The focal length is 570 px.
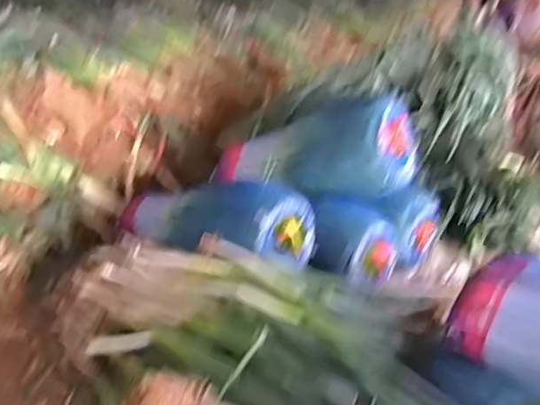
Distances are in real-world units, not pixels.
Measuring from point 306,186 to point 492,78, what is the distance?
0.918 metres

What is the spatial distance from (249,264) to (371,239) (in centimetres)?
40.0

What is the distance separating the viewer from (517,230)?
6.875 feet

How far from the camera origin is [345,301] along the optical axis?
1477 mm

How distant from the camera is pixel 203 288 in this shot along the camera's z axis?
140.9 centimetres

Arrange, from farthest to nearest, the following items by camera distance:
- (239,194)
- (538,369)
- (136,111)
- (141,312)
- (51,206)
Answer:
(136,111)
(51,206)
(239,194)
(141,312)
(538,369)

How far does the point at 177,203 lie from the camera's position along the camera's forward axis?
1.690m

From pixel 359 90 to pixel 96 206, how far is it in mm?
1036

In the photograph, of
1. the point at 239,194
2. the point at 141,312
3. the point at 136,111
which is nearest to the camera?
the point at 141,312

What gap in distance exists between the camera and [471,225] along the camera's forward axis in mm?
2021

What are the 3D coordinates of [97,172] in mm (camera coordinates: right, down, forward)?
(-660, -114, 2129)

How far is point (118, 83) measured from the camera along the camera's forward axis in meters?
2.296

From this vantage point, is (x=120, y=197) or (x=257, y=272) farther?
(x=120, y=197)

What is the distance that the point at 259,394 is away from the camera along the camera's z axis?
45.32 inches

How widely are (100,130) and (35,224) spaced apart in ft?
1.780

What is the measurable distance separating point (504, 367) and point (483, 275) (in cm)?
18.7

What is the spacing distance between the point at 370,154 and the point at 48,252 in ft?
3.413

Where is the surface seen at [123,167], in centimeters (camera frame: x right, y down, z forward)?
(-57.6, -13.8, 220.0)

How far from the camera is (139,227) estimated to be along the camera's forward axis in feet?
5.601

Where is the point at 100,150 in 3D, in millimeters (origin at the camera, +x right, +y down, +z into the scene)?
(-649, -198, 2139)

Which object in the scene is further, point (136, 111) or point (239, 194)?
point (136, 111)

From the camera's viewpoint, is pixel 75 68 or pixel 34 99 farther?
pixel 75 68

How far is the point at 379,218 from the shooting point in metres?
1.732
